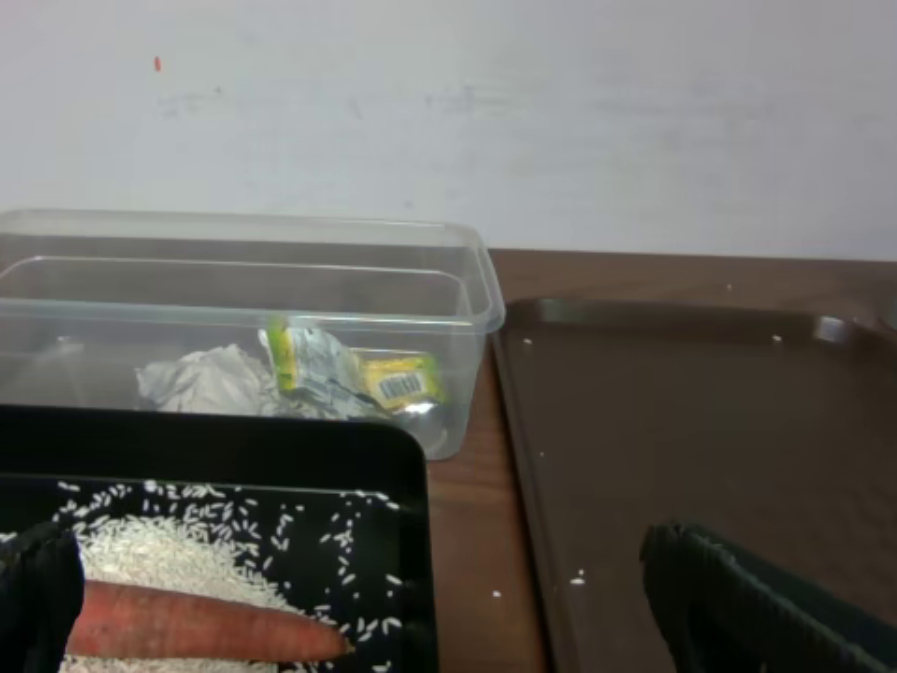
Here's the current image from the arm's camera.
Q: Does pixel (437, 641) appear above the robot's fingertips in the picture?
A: no
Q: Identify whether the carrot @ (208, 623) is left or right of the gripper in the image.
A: left
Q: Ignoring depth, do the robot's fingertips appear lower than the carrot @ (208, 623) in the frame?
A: no
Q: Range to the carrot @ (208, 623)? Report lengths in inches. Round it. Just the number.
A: 9
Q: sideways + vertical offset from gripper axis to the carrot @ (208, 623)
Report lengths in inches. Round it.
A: left: 2; down: 5
